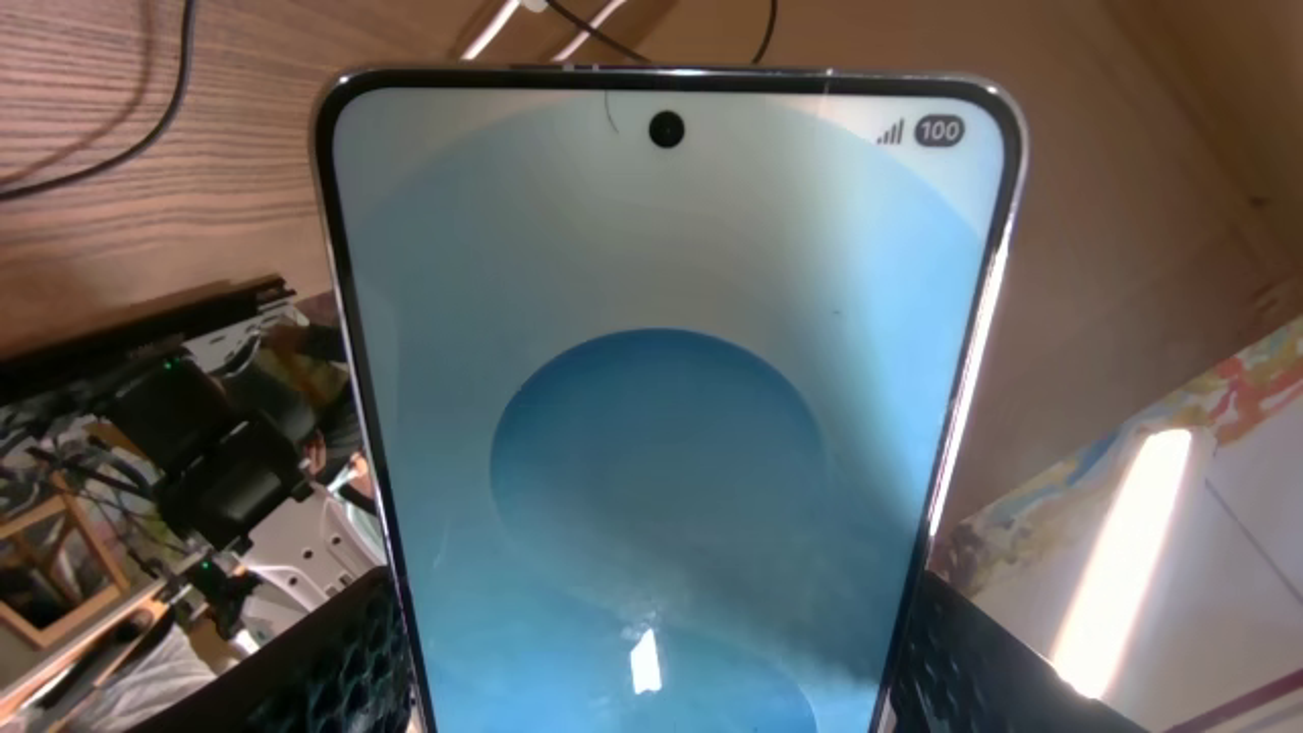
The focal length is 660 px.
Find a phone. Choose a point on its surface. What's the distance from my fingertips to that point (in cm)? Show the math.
Where the fingertips would meet: pixel (645, 602), depth ≈ 9.5 cm
Phone: pixel (666, 257), depth ≈ 7.0 cm
Forward = object depth - fingertip depth = 7.0 - 9.5 = -2.5 cm
Right of the fingertips ≈ 0.3 cm
Down from the fingertips ≈ -4.6 cm
Total distance = √(forward² + right² + down²) = √((-2.5)² + 0.3² + (-4.6)²) = 5.2 cm
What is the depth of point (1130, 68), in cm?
70.2
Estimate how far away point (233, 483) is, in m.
0.432
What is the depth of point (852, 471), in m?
0.081
